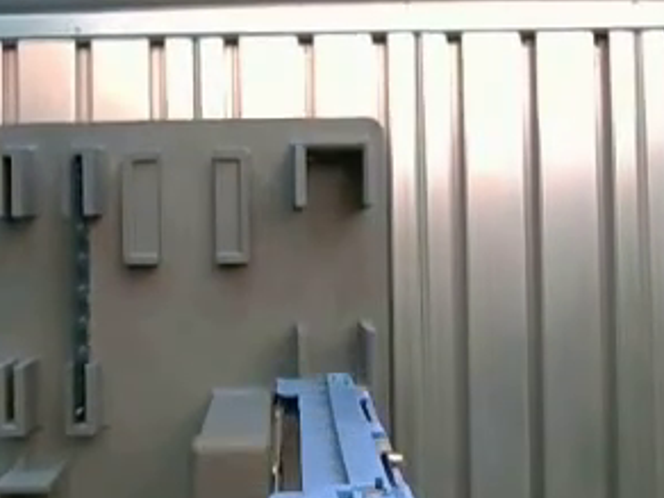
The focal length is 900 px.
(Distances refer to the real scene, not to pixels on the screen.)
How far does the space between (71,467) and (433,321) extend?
20.5 centimetres

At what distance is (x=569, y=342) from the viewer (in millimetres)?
490

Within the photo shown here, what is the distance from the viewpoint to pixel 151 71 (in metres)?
0.472

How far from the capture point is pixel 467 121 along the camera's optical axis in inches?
18.96

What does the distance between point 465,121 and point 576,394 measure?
0.157 m

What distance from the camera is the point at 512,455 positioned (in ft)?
1.609

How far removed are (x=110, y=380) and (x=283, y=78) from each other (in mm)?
183

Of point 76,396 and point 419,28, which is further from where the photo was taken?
point 419,28

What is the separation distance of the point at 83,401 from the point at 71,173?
4.50 inches

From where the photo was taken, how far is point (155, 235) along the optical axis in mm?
460

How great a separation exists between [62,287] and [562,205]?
268 mm

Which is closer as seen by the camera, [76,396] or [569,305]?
[76,396]

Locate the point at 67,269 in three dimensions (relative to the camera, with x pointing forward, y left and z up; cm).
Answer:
(46.5, 13.9, -1.0)

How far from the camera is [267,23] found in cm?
47.2

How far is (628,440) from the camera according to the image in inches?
19.43

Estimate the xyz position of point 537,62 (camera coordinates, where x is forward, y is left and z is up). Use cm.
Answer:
(48.2, -11.0, 10.0)

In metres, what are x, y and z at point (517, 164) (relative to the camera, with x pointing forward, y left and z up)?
(0.484, -0.098, 0.045)

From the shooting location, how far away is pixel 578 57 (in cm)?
48.4

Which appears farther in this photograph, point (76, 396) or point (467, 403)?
point (467, 403)

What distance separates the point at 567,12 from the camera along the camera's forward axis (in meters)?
0.483

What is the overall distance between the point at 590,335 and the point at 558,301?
2.5 centimetres
